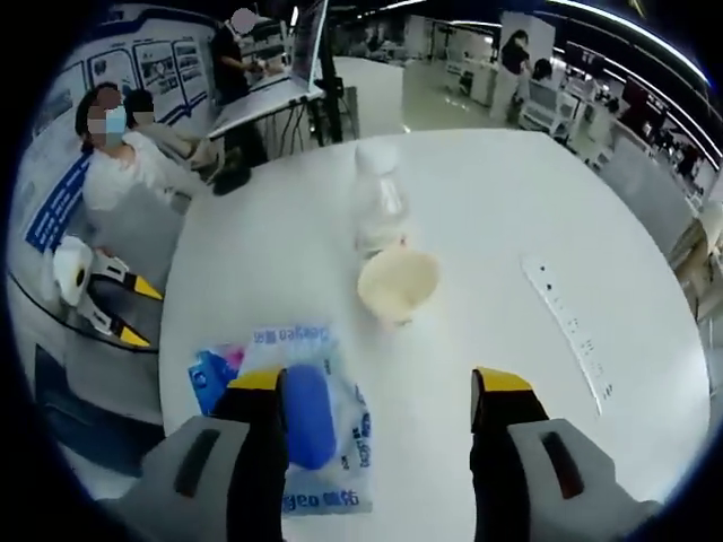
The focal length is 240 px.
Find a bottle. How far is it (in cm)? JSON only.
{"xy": [380, 206], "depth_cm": 19.4}
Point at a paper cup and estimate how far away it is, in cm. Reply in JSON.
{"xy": [400, 277], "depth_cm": 21.5}
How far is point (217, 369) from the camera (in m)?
0.201
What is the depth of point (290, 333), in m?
0.247
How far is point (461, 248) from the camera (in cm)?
33.2
